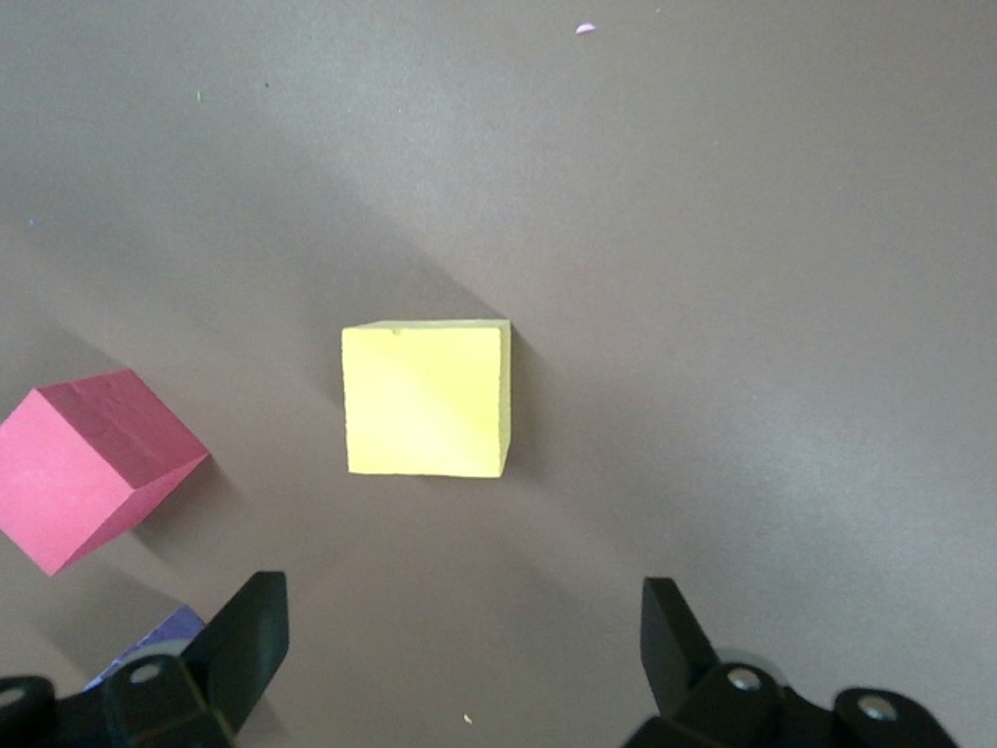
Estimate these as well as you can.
Prompt: Reading the camera's view from left to right, is the gripper reached before the red block seen at <95, 451>?
Response: no

Prompt: Would a person facing the camera see the red block seen at <95, 451> to the left of the yellow block seen at <427, 382>?
Response: no

